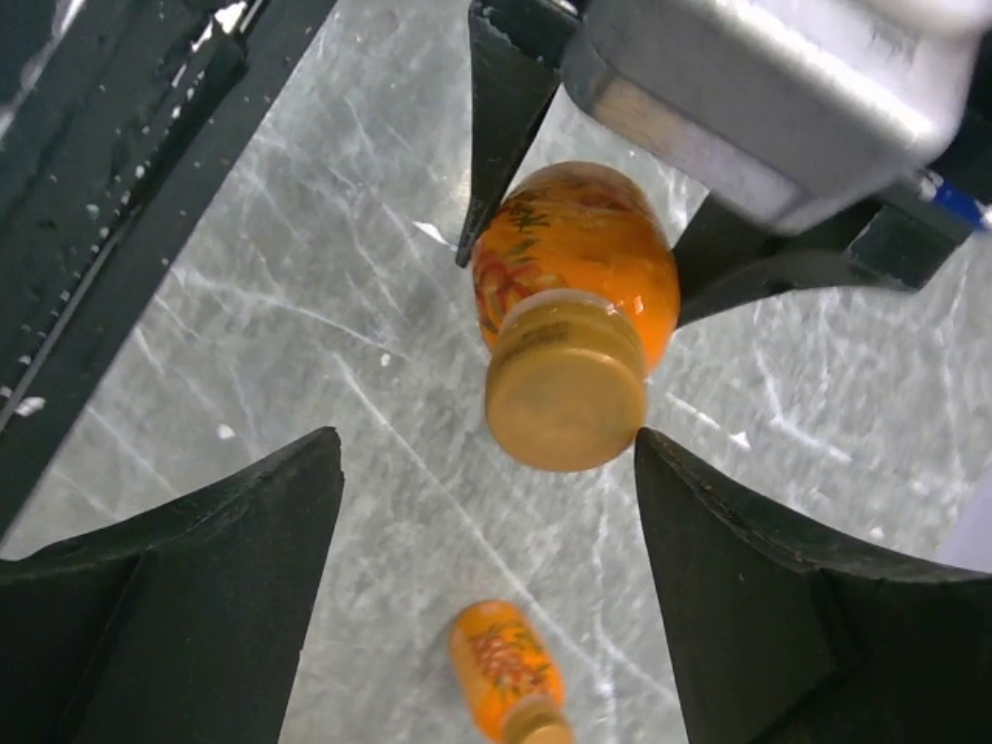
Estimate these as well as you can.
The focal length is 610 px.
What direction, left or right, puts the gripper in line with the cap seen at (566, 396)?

Going by the photo, right.

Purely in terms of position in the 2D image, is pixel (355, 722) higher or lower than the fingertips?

Pixel (355, 722) is lower in the 2D image.

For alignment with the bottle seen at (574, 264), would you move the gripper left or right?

I'd say right.

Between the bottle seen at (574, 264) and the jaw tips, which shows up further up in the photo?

In the photo, the bottle seen at (574, 264) appears further up.

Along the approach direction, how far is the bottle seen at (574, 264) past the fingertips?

5 cm forward.

